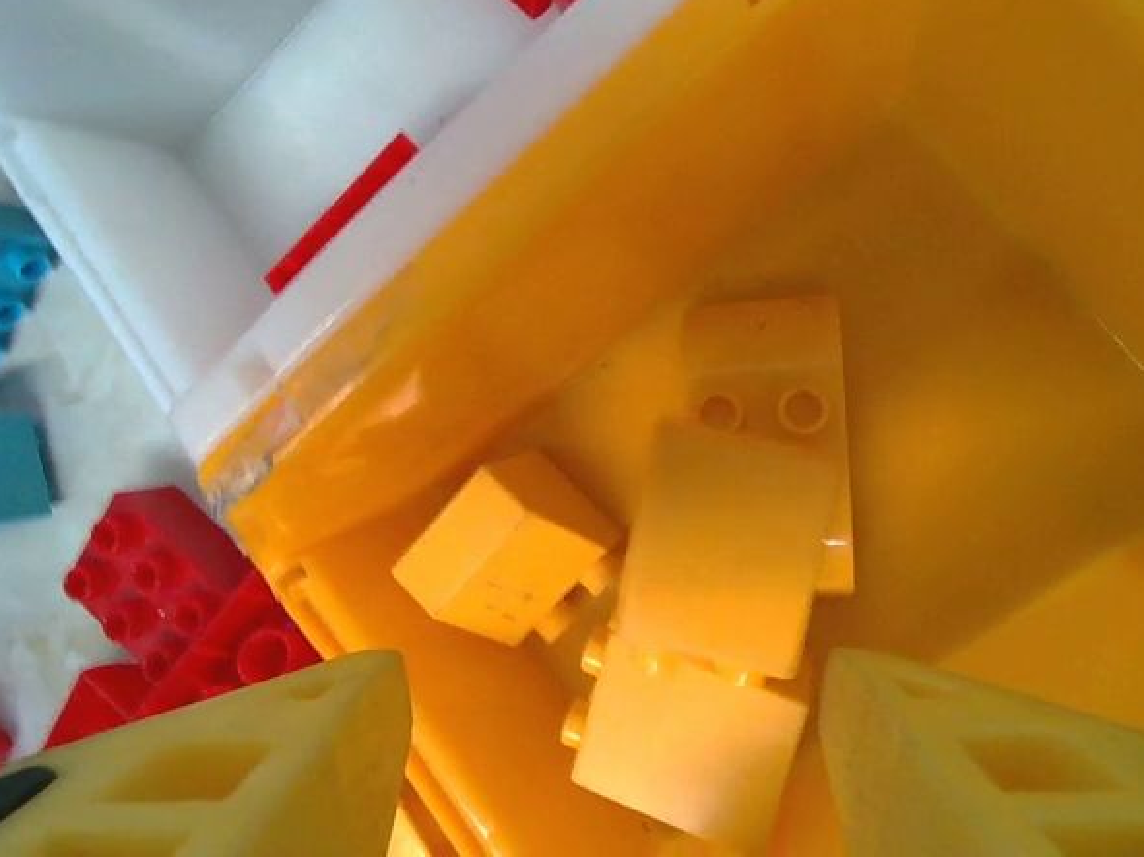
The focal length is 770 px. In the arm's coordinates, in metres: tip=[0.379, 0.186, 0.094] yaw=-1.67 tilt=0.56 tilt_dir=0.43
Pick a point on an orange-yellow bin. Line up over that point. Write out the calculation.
Orange-yellow bin: pixel (902, 161)
Where the gripper would land: (693, 598)
Offset right in the picture ≈ 0.039 m
Offset up in the picture ≈ 0.086 m
Picture right, in the arm's axes = (cos(yaw), sin(yaw)) = (cos(-1.67), sin(-1.67)) = (-0.099, -0.995)
Picture up, in the arm's axes = (-sin(yaw), cos(yaw)) = (0.995, -0.099)
Move = offset right * picture right + offset up * picture up = 0.039 * (-0.099, -0.995) + 0.086 * (0.995, -0.099) = (0.082, -0.047) m
Target = tip + move = (0.379, 0.186) + (0.082, -0.047) = (0.461, 0.139) m
Length of the move = sqrt(0.082^2 + (-0.047)^2) = 0.095 m
Lined up to begin with (within 0.02 m)? 0.095 >= 0.02, so no
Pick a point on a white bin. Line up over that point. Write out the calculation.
White bin: pixel (282, 101)
Where the gripper would land: (693, 598)
Offset right in the picture ≈ -0.116 m
Offset up in the picture ≈ 0.117 m
Picture right, in the arm's axes = (cos(yaw), sin(yaw)) = (cos(-1.67), sin(-1.67)) = (-0.099, -0.995)
Picture up, in the arm's axes = (-sin(yaw), cos(yaw)) = (0.995, -0.099)
Move = offset right * picture right + offset up * picture up = -0.116 * (-0.099, -0.995) + 0.117 * (0.995, -0.099) = (0.128, 0.104) m
Target = tip + move = (0.379, 0.186) + (0.128, 0.104) = (0.507, 0.290) m
Length of the move = sqrt(0.128^2 + 0.104^2) = 0.165 m
Lined up to begin with (within 0.02 m)? 0.165 >= 0.02, so no
